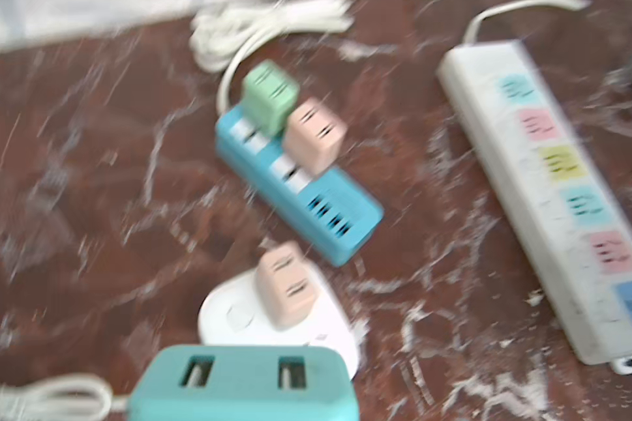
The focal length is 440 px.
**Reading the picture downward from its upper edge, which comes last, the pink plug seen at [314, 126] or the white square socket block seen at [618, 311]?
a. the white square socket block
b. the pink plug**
a

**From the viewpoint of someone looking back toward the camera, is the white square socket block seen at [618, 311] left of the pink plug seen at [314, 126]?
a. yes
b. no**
a

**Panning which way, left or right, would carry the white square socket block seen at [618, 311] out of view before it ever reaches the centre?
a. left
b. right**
a

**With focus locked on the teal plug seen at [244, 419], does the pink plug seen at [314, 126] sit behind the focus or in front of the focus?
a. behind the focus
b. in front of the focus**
a

